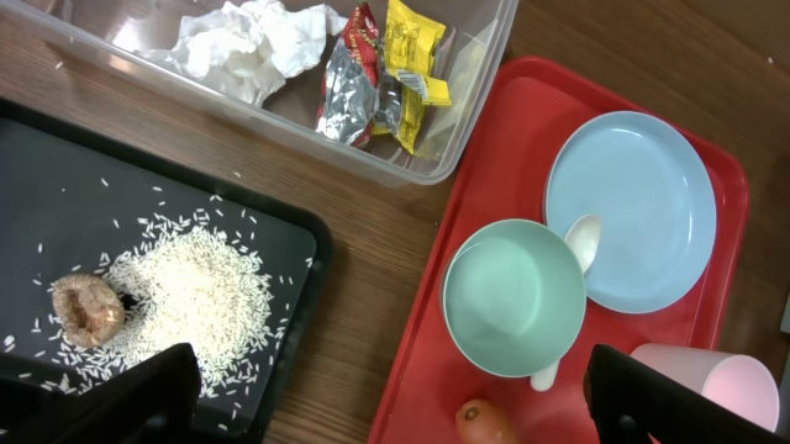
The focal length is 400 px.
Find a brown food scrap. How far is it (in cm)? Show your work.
Pixel: (89, 307)
Edge pixels: (74, 274), (103, 343)
Size in pixels = √((103 - 74)² + (343 - 274)²) = 75 px
Real size ≈ 4.9 cm
Distance = focal length × real size / size in pixels = 400 × 4.9 / 75 = 26.1 cm
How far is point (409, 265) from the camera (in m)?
0.339
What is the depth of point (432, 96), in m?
0.292
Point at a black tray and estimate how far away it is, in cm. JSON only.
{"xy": [58, 156], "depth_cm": 28.4}
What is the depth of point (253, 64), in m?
0.276
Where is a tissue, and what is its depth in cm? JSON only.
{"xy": [251, 45], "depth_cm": 26.4}
